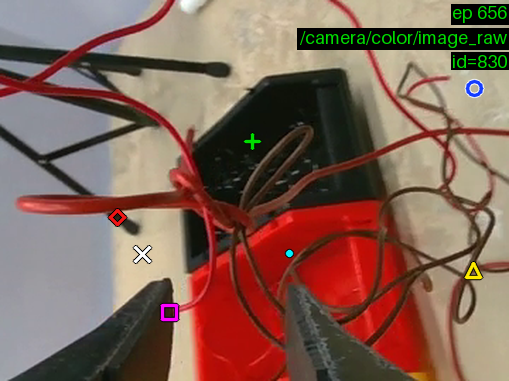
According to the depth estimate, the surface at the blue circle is 0.38 m from the camera.
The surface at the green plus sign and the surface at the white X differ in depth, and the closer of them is the surface at the green plus sign.
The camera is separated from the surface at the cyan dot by 0.44 m.
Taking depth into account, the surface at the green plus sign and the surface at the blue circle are 0.19 m apart.
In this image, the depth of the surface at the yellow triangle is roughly 0.36 m.
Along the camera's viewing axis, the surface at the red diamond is 0.74 m out.
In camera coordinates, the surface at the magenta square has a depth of 0.14 m.
